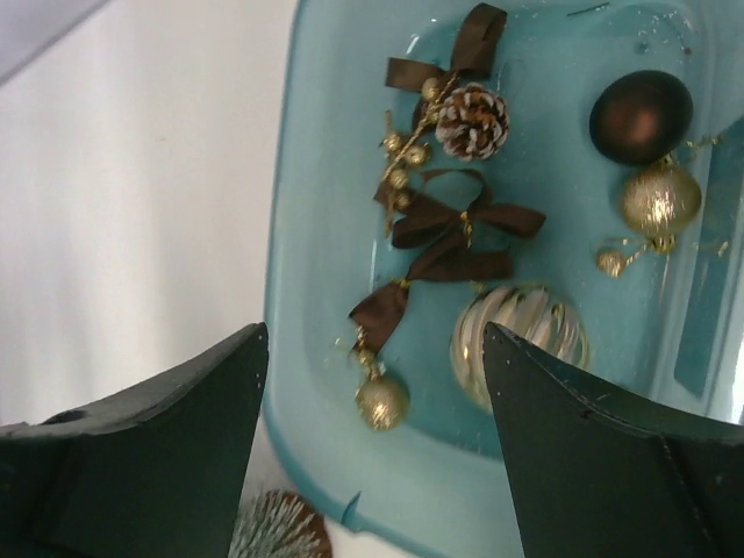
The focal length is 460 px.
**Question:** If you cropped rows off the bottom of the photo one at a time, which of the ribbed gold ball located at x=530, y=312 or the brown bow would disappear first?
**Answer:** the ribbed gold ball

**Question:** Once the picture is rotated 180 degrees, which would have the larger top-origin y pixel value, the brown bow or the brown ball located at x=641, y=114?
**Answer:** the brown ball

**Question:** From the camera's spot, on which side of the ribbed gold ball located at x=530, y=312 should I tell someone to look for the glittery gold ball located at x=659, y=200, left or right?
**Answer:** right

